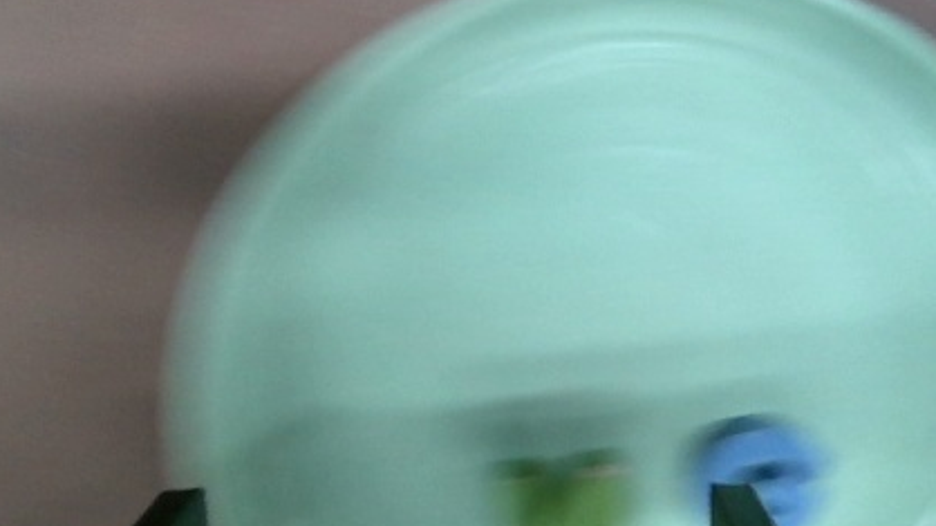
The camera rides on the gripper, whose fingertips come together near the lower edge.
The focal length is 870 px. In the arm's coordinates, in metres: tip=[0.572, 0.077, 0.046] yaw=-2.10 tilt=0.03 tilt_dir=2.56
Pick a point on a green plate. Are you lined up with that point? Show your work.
Green plate: at (616, 204)
Going straight down, the gripper lands at: (469, 407)
Error right in the picture ~ 0.035 m
Error up in the picture ~ 0.049 m
Picture right, in the arm's axes = (cos(yaw), sin(yaw)) = (cos(-2.10), sin(-2.10)) = (-0.505, -0.863)
Picture up, in the arm's axes = (-sin(yaw), cos(yaw)) = (0.863, -0.505)
Move = error right * picture right + error up * picture up = 0.035 * (-0.505, -0.863) + 0.049 * (0.863, -0.505) = (0.025, -0.055) m
New position = tip + move = (0.572, 0.077) + (0.025, -0.055) = (0.597, 0.022) m
Length of the move = sqrt(0.025**2 + (-0.055)**2) = 0.060 m
Lined up (within 0.02 m)? 0.060 >= 0.02, so no
